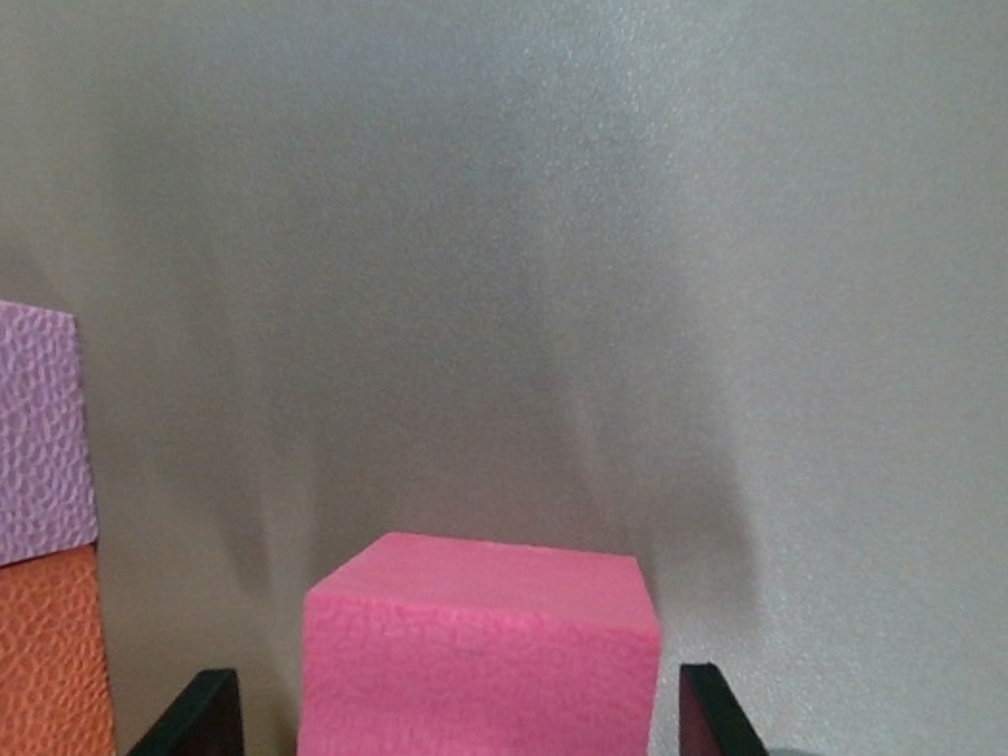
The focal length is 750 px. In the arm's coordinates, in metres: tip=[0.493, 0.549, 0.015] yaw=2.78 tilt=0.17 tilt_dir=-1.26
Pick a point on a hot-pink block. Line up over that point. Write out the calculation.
Hot-pink block: pixel (478, 693)
Where the gripper would land: (461, 678)
Error right in the image ≈ 0.010 m
Error up in the image ≈ 0.011 m (measured in the arm's xy plane; from this camera angle, the point appears below the landing spot)
Image right, in the arm's axes = (cos(yaw), sin(yaw)) = (cos(2.78), sin(2.78)) = (-0.935, 0.354)
Image up, in the arm's axes = (-sin(yaw), cos(yaw)) = (-0.354, -0.935)
Move = error right × image right + error up × image up = 0.010 × (-0.935, 0.354) + 0.011 × (-0.354, -0.935) = (-0.013, -0.007) m
New position = tip + move = (0.493, 0.549) + (-0.013, -0.007) = (0.480, 0.542) m
Distance to move = √((-0.013)² + (-0.007)²) = 0.015 m
Lined up before the move (within 0.02 m)? 0.015 < 0.02, so yes
